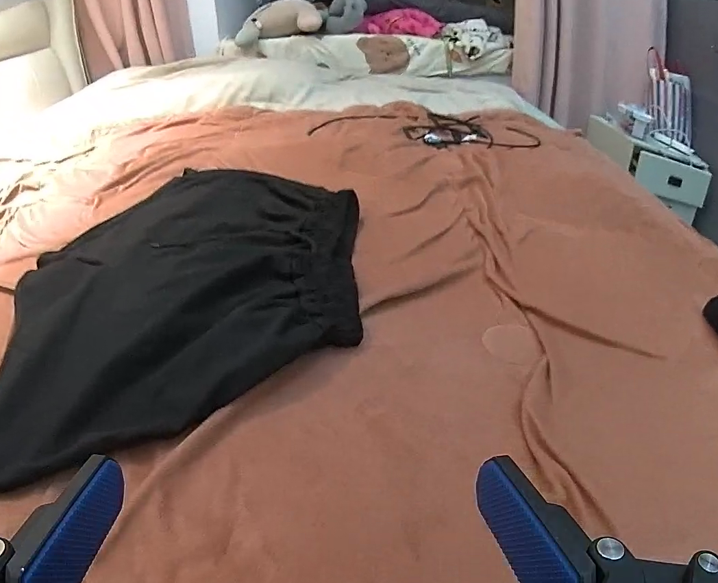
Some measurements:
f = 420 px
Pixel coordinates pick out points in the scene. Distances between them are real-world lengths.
straight-line distance the point at (x=159, y=12) to the point at (x=130, y=14) ... 11.1 cm.
the point at (x=33, y=27) ↔ the point at (x=32, y=57) distance ... 11.6 cm.
sensor-to-point at (x=33, y=27) distance ... 95.5 cm.
distance from camera to the point at (x=91, y=38) ... 114.5 cm.
the point at (x=159, y=12) depth ... 109.3 cm.
the point at (x=32, y=57) z distance from camera ... 100.0 cm.
the point at (x=130, y=14) z-depth ... 108.7 cm.
